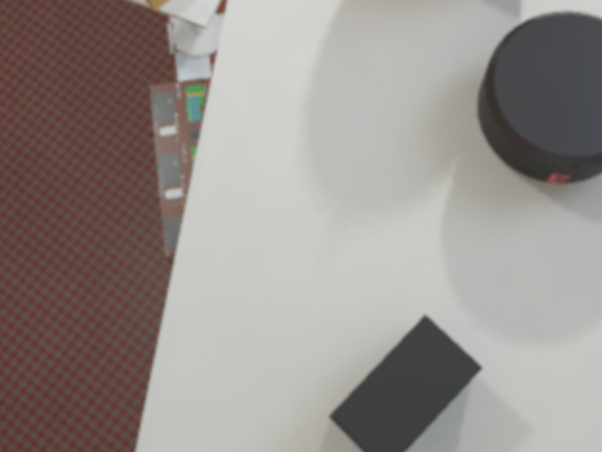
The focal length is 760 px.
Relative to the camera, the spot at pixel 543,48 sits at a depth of 38.5 cm.
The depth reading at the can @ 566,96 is 37.7 cm.
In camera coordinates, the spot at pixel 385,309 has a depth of 39.2 cm.
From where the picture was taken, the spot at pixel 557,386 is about 37.6 cm away.
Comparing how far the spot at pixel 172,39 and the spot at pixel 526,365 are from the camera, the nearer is the spot at pixel 526,365.
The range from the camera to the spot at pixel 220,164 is 41.9 cm.
